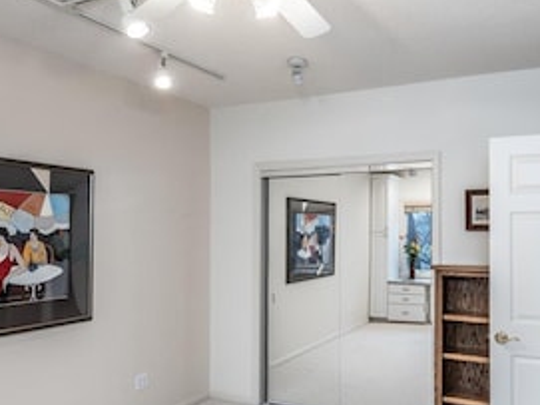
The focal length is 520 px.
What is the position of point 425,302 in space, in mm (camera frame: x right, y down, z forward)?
(1310, 834, 4166)

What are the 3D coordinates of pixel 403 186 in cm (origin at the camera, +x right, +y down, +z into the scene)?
(118, -13, 446)

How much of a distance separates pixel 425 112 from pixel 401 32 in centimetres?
99

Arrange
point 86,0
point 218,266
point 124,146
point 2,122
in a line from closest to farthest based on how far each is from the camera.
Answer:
point 86,0 < point 2,122 < point 124,146 < point 218,266

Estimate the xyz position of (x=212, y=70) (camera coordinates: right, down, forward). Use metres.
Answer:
(-0.35, -0.87, 3.85)

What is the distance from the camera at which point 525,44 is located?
10.1ft

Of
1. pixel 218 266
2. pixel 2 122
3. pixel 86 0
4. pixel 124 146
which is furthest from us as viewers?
pixel 218 266

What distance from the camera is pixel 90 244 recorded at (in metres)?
3.65

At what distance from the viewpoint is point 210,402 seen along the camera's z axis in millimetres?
4550

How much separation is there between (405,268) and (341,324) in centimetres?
77

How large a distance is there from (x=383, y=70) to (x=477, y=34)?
79 cm

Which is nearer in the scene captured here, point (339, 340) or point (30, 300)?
point (30, 300)

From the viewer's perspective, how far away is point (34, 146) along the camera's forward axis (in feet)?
11.3

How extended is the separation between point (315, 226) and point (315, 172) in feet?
1.89

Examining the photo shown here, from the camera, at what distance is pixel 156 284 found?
13.8ft

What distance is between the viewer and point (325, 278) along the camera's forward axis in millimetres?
4825

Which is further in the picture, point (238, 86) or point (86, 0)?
point (238, 86)

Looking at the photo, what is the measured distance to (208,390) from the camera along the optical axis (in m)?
4.66

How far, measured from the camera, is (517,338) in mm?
2598

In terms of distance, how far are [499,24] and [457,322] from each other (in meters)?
1.85

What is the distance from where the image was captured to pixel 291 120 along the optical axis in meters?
4.49

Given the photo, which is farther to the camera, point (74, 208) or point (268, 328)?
point (268, 328)

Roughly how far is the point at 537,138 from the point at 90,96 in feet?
9.30
